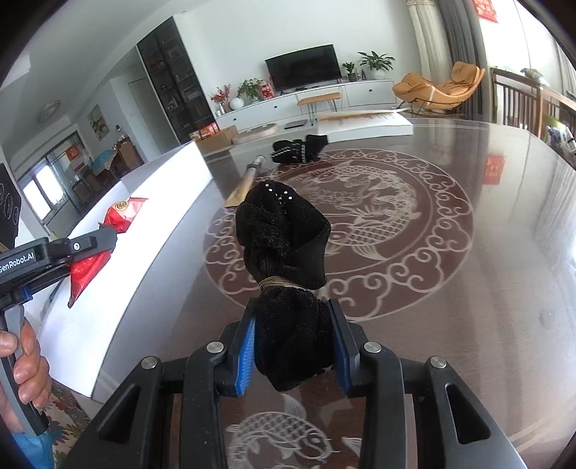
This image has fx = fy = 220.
[request] Which of point (144, 143) and the flat white box at (371, 123) is the camera farther from?
[reply] Point (144, 143).
